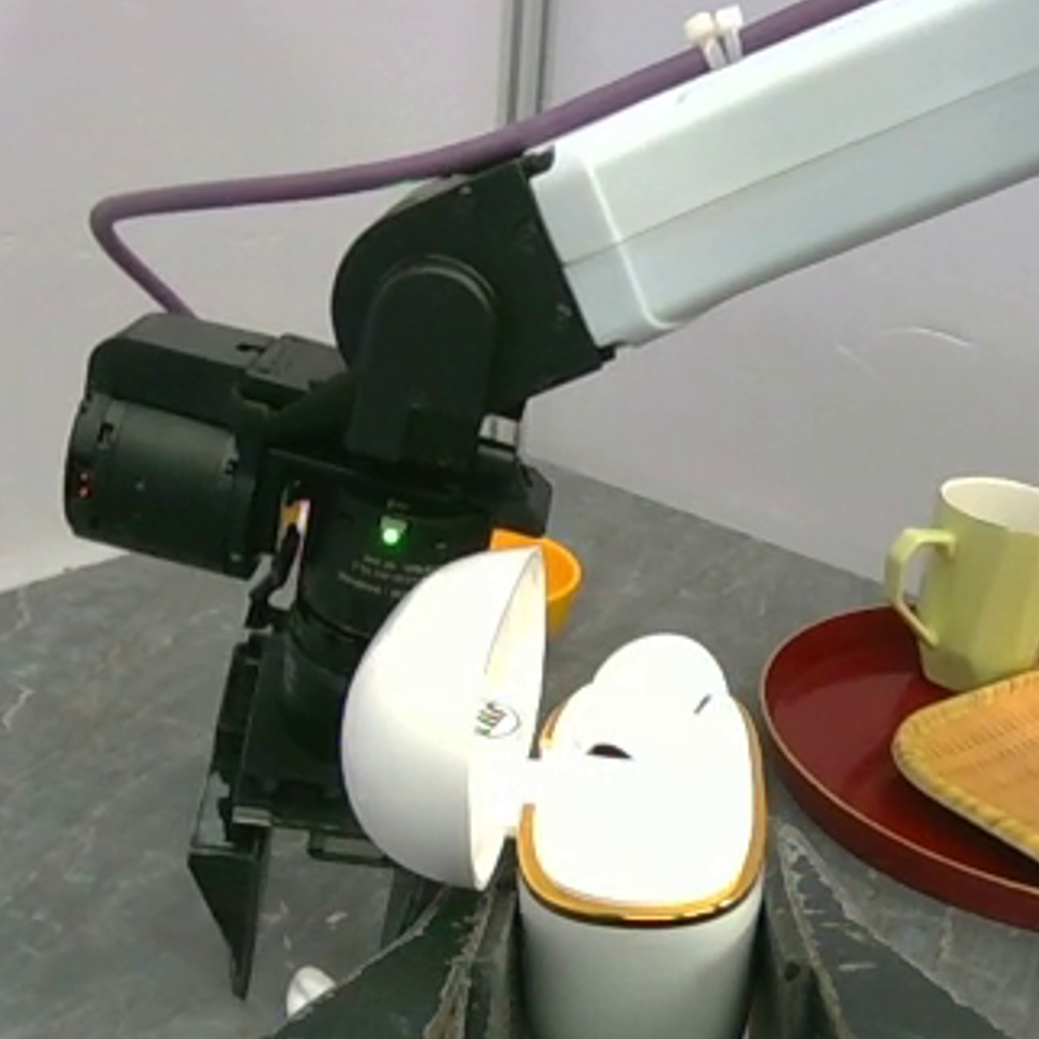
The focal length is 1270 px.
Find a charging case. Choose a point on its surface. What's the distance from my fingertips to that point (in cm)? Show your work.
Where the fingertips would meet: pixel (649, 858), depth ≈ 14.9 cm
Charging case: pixel (627, 798), depth ≈ 11.6 cm
Forward = object depth - fingertip depth = 11.6 - 14.9 = -3.3 cm
Right of the fingertips ≈ -0.2 cm
Down from the fingertips ≈ -1.0 cm
Total distance = √(forward² + right² + down²) = √((-3.3)² + (-0.2)² + (-1.0)²) = 3.5 cm
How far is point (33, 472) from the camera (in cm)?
75.3
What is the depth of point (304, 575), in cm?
38.4
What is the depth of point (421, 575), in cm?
37.3
